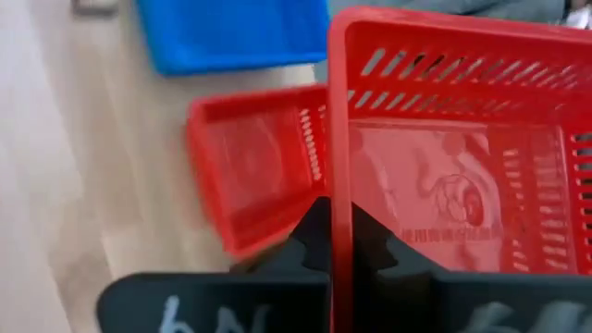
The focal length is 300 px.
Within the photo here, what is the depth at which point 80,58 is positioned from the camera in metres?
0.313

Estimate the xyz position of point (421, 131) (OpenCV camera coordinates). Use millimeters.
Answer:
(74, -21, 176)

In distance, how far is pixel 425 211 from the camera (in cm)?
16.8

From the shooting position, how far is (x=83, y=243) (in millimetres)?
321

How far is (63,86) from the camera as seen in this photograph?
303mm

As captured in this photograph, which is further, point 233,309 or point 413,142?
point 413,142

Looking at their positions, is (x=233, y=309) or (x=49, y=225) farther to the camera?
(x=49, y=225)

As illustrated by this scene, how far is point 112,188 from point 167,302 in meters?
0.363

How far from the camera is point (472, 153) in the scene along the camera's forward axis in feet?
0.591

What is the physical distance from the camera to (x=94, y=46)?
1.057 ft

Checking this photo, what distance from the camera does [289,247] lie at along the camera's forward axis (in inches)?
2.80

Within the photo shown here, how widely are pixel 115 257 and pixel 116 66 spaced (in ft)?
0.714

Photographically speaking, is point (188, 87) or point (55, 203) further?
point (188, 87)

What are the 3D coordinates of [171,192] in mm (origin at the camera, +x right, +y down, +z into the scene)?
(-161, 33, 387)

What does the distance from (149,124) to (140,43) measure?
0.318 feet

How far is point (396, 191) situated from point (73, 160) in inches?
12.96

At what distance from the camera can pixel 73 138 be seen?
0.313m

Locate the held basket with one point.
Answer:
[454,176]
